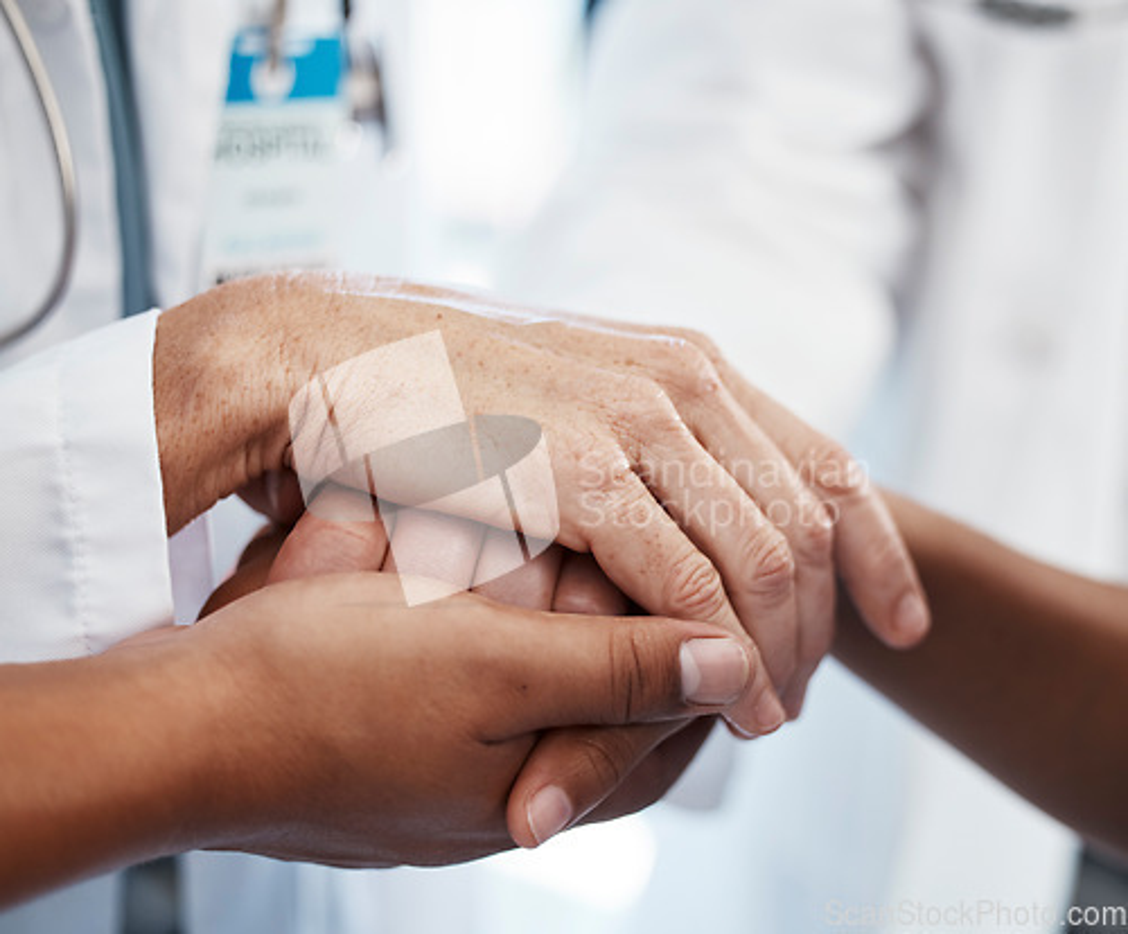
1. What is the depth value of pixel 659,468? Round it.
Around 40 cm.
2. How far from the camera would you say the id badge is? Round it.
Around 54 cm.
3. How far does pixel 377,150 lie from the point of view of this shot? Round it.
Around 61 cm.
4. how far away is pixel 732,565 from the camera in this shot
Round it.
Around 41 cm.
5. Tell me the distance between the camera and pixel 82,747. Round it.
Around 31 cm.
